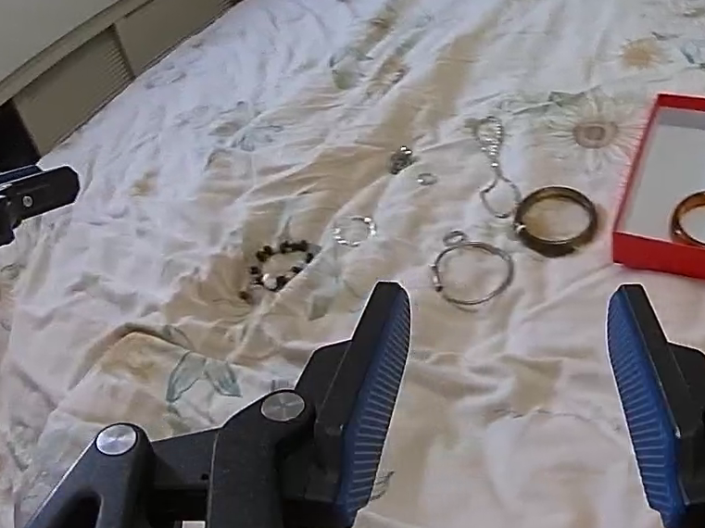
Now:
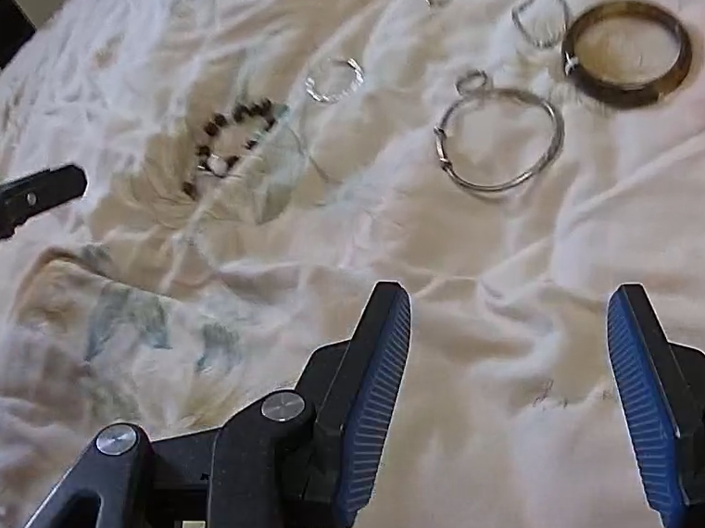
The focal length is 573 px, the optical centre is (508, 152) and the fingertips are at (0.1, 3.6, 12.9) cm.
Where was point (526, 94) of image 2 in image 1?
[490, 247]
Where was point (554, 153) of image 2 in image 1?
[507, 283]
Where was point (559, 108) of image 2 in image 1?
[511, 256]
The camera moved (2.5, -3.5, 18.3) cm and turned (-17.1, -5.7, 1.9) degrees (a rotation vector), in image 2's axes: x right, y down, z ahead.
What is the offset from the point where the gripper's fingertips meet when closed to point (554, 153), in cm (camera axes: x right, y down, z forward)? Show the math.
Match in image 1: (507, 283)
Lens distortion: too large to triangulate
Depth by eye ≈ 30.3 cm
Right of the camera = (x - centre x) * depth / focal length = (554 - 508) * 30.3 / 573 = 2.4 cm
Down from the camera = (y - centre y) * depth / focal length = (153 - 152) * 30.3 / 573 = 0.1 cm
From the fingertips = (right, down, depth) - fingertips = (2.4, 0.1, 30.3) - (0.1, 3.6, 12.9) = (2.3, -3.5, 17.4) cm
If I closed now, would that point be between the fingertips? no
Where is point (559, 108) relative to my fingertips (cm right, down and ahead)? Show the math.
Match in image 1: (511, 256)
Lens distortion: too large to triangulate
Depth by eye ≈ 32.0 cm
Right of the camera = (x - centre x) * depth / focal length = (559 - 508) * 32.0 / 573 = 2.8 cm
Down from the camera = (y - centre y) * depth / focal length = (108 - 152) * 32.0 / 573 = -2.5 cm
From the fingertips = (right, down, depth) - fingertips = (2.8, -2.5, 32.0) - (0.1, 3.6, 12.9) = (2.7, -6.1, 19.1) cm
If I closed now, would that point be between the fingertips? no
